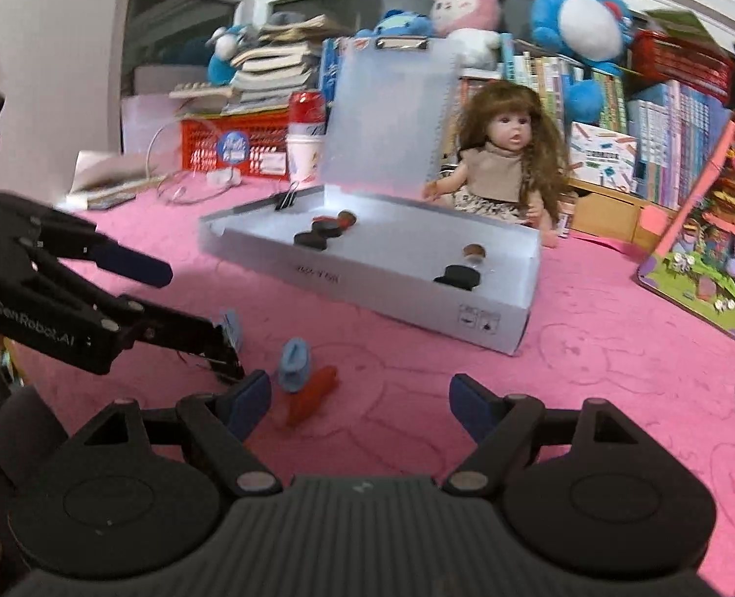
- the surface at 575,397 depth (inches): 7.5
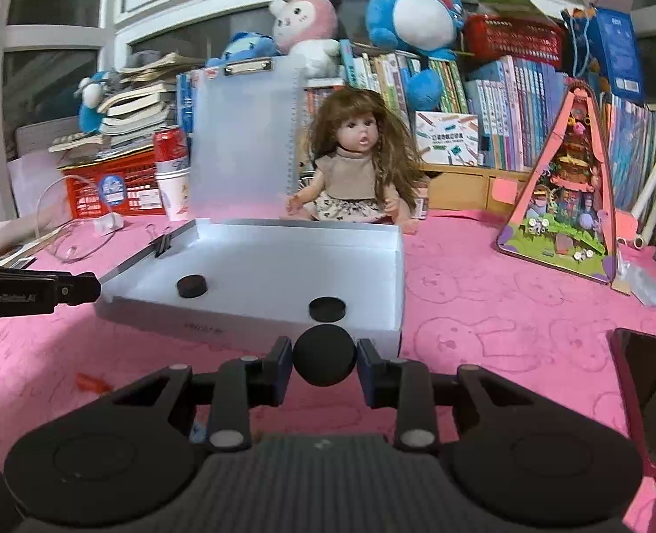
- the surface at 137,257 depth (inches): 13.6
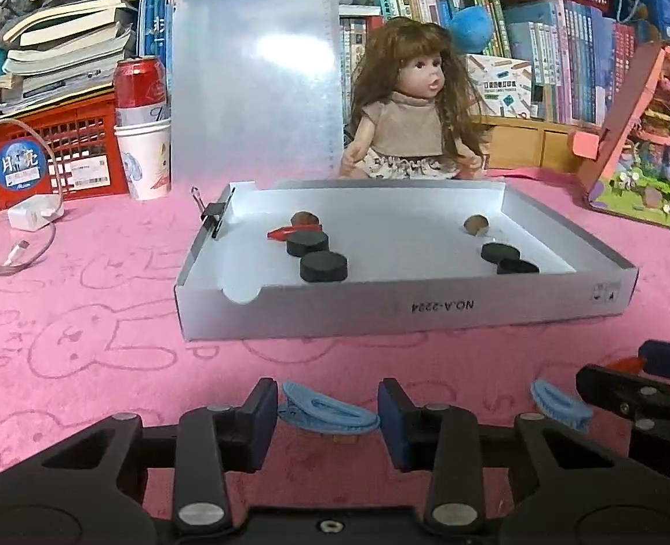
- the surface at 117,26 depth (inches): 18.2
